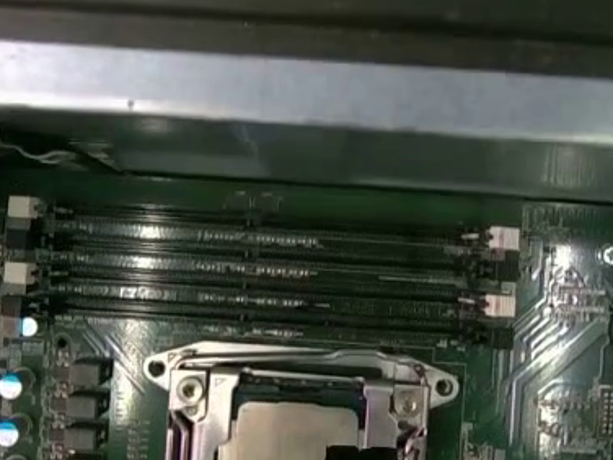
I'm wondering how far pixel <127, 276> is from the closed cover at <185, 439>. Roughly is fine. Use a full sentence.
=> distance from the closed cover at <185, 439> to pixel <127, 276> is roughly 6 centimeters
Which is closer to where the photo was taken from, the closed cover at <185, 439> or pixel <43, 80>? Use a full sentence.
=> Of the two, the closed cover at <185, 439> and pixel <43, 80>, the one nearest the camera is pixel <43, 80>.
For pixel <274, 333> and pixel <419, 43>, which is farther from the camera? Use a full sentence.
=> Measured from the camera, the farther of pixel <274, 333> and pixel <419, 43> is pixel <274, 333>.
How much is the distance from pixel <530, 222> to pixel <43, 80>? Roughly is fine. Use a full sentence.
=> The segment joining pixel <530, 222> and pixel <43, 80> has a length of 18 centimeters.
What is the Euclidean distance between pixel <468, 415> and pixel <274, 333>? Roughly is fine. Tell me briefly.
=> Straight-line distance, pixel <468, 415> to pixel <274, 333>: 7 centimeters.
So how far away from us is pixel <268, 245> in this picture? Roughly is fine. Use a full sentence.
=> Along the camera's viewing axis, pixel <268, 245> is 21 centimeters out.
